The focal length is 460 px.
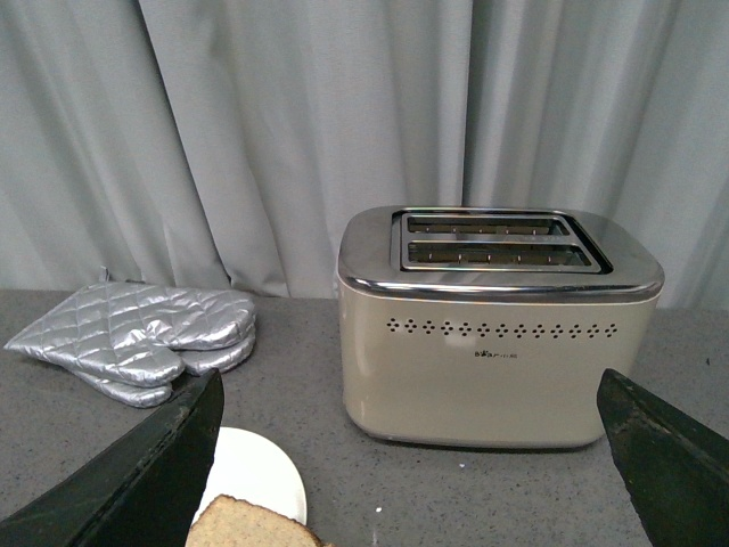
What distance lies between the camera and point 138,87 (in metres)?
0.491

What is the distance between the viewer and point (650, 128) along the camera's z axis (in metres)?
0.532

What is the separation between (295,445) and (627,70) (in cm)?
50.5

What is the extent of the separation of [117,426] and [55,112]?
1.249ft

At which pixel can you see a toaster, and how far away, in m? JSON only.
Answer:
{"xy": [501, 399], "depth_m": 0.363}

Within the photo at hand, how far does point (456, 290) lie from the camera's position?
0.317 meters

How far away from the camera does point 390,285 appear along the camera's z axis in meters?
0.322

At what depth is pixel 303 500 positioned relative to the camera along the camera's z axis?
35.2cm

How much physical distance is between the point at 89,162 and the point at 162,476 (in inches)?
24.17

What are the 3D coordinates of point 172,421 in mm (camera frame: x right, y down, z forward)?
(-34, 25, 80)

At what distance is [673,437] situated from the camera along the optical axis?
0.077m

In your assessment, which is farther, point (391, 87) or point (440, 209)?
point (391, 87)

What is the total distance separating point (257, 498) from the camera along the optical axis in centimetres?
37.0

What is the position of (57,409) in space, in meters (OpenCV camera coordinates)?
(-0.316, 0.135, 0.462)

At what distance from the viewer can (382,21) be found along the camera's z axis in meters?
0.453

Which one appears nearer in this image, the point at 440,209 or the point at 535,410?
the point at 535,410

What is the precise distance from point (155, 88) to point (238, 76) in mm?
92

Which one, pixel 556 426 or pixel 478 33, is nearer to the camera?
pixel 556 426
